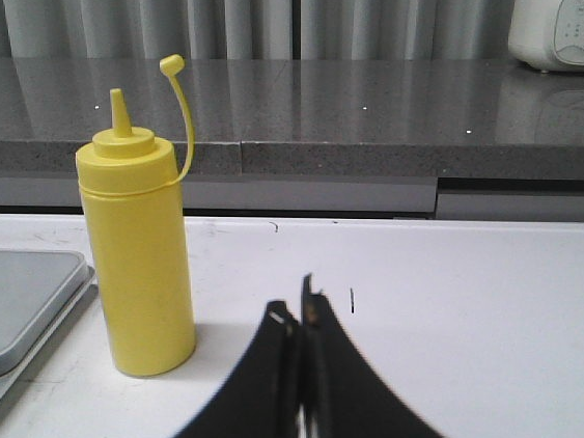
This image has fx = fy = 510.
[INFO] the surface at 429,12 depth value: 1083 millimeters
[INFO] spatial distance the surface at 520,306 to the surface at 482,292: 33 millimeters
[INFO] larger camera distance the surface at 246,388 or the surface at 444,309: the surface at 444,309
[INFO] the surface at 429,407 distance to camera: 349 millimeters
